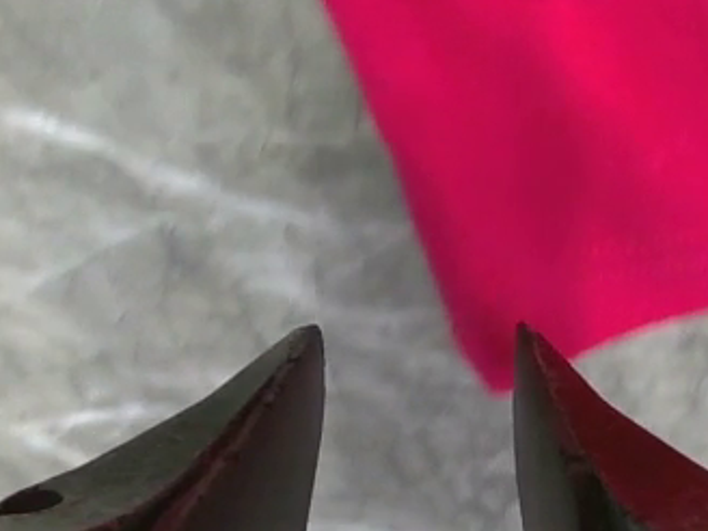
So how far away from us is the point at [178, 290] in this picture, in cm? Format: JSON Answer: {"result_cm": 15.5}
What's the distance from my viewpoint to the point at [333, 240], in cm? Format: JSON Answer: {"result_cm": 14.8}
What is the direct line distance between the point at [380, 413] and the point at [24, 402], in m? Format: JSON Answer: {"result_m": 0.069}
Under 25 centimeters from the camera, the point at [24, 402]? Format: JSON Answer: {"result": true}
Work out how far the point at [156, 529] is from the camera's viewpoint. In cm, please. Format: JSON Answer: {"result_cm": 7.0}
